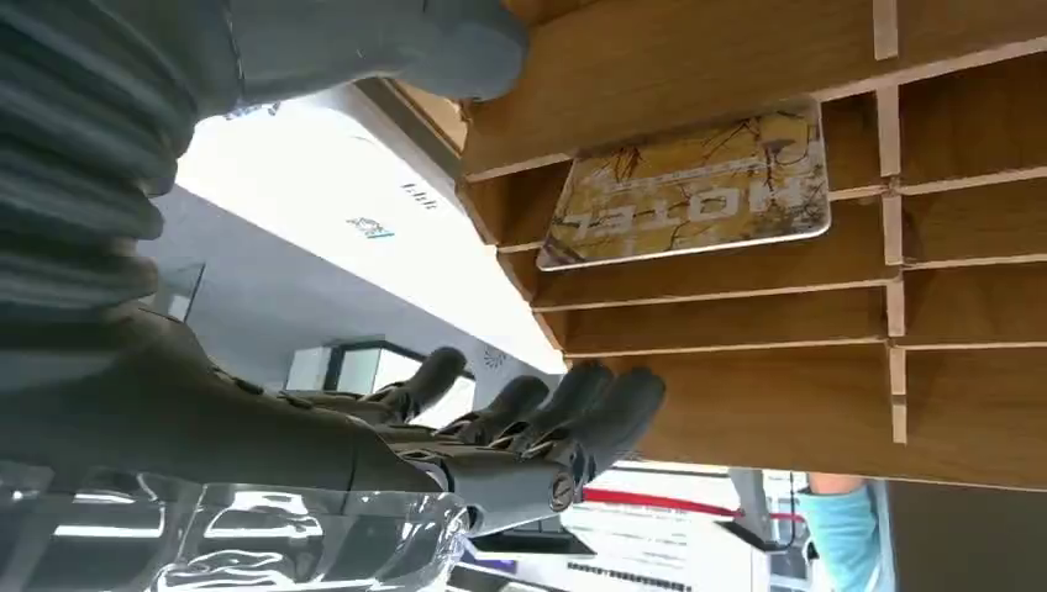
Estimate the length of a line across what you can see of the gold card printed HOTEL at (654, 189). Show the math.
Actual size ≈ 5.4 cm
Edge pixels: (557, 202), (825, 167)
Apparent size = √((825 - 557)² + (202 - 167)²) = 270 px
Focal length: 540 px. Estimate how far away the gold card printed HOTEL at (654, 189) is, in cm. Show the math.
Distance = focal length × actual size / apparent size = 540 × 5.4 / 270 = 10.8 cm
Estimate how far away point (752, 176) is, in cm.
10.1
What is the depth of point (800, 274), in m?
0.141
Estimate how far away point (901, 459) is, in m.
0.175
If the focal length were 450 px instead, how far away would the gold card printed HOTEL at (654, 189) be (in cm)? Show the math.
Distance = focal length × actual size / apparent size = 450 × 5.4 / 270 = 9.0 cm
